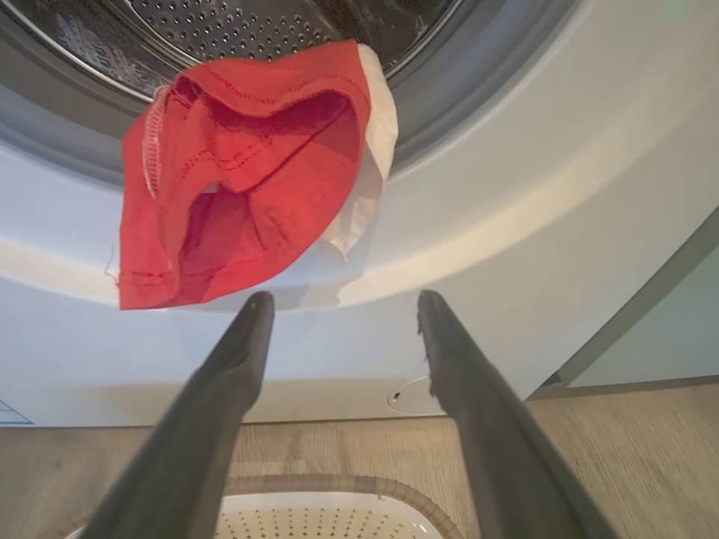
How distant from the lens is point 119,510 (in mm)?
56

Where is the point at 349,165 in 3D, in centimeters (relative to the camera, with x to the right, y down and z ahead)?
(-0.4, -4.6, 16.2)

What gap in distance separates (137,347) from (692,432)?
2.238ft

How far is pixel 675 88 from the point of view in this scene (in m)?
0.17

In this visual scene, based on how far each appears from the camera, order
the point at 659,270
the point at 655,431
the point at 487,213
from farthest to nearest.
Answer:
the point at 655,431
the point at 659,270
the point at 487,213

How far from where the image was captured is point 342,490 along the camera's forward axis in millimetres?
271

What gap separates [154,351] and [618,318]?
1.301 feet

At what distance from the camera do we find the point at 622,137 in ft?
0.61

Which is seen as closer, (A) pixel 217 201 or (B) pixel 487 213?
(A) pixel 217 201

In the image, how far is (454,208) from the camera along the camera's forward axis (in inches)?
8.80

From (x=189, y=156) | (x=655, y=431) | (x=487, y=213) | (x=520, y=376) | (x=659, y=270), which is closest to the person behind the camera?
(x=189, y=156)

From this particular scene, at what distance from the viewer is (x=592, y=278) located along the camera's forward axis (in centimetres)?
26.1

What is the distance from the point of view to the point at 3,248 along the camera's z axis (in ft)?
0.69

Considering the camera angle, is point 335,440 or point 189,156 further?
point 335,440

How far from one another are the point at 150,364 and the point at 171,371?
1.9cm

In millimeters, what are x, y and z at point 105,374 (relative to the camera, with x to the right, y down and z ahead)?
(-211, 87, 303)

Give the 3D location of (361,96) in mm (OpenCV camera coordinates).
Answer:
(1, -71, 148)

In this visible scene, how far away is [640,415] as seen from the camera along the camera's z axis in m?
0.51

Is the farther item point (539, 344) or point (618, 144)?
point (539, 344)

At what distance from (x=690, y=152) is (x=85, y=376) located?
0.45 m

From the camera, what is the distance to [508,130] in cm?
19.1

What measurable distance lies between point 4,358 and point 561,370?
52.0 centimetres

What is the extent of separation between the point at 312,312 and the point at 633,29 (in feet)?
0.77
